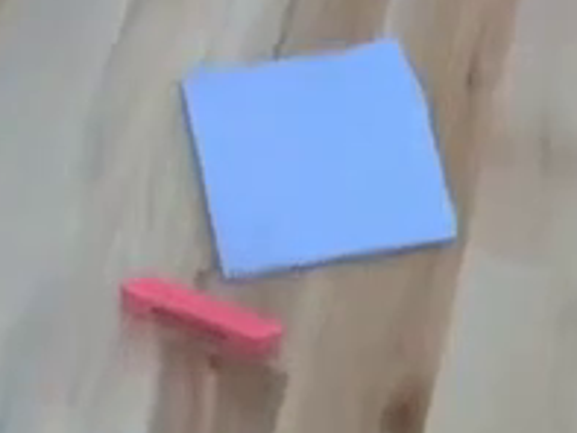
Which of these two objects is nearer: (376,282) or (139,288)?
(139,288)

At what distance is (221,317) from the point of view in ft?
0.901

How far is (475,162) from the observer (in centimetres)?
33.2

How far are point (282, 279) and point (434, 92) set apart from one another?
0.089 m

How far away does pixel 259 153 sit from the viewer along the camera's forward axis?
1.047 ft

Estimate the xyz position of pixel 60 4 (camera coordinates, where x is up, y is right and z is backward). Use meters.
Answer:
(0.074, -0.081, -0.337)

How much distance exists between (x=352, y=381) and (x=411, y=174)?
7.3 centimetres

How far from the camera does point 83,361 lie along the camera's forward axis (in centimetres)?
28.3

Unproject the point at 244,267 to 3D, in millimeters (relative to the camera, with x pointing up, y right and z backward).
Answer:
(-16, -14, -302)

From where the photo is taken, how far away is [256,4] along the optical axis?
34.8cm

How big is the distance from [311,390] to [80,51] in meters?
0.141

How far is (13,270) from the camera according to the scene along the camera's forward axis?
0.960ft

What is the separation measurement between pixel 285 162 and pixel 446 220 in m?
0.055

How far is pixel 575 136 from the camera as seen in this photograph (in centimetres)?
34.2

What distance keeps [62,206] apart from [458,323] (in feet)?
0.431

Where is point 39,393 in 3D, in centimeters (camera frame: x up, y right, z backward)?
(-5.3, -7.5, -27.7)

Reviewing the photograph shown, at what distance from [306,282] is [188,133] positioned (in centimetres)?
6.4

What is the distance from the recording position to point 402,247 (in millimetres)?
314

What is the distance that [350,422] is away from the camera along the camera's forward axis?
0.287m
